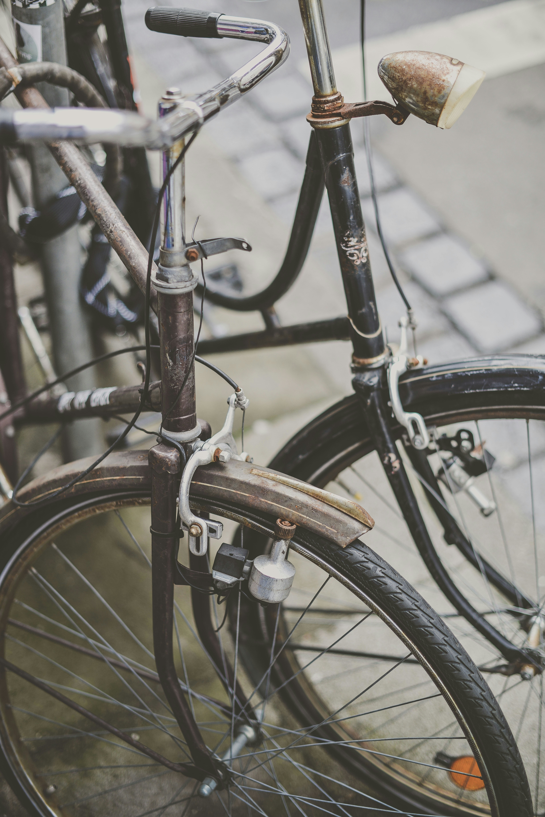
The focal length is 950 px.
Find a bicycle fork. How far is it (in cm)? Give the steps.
Pixel: (411, 508)
Opposite edges: (354, 376), (511, 662)
Apparent span = √((511 − 354)² + (662 − 376)²) = 326 px
True span ≈ 33.3 cm
Distance from the camera = focal length × true span ÷ apparent span = 950 × 33.3 ÷ 326 = 97.0 cm
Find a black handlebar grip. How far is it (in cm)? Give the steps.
Pixel: (182, 21)
Opposite edges: (145, 17), (215, 24)
Apparent span = √((215 − 145)² + (24 − 17)²) = 70 px
True span ≈ 6.8 cm
Distance from the camera = focal length × true span ÷ apparent span = 950 × 6.8 ÷ 70 = 92.3 cm
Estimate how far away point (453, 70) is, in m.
0.799
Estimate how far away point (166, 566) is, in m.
0.894
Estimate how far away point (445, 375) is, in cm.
94.6
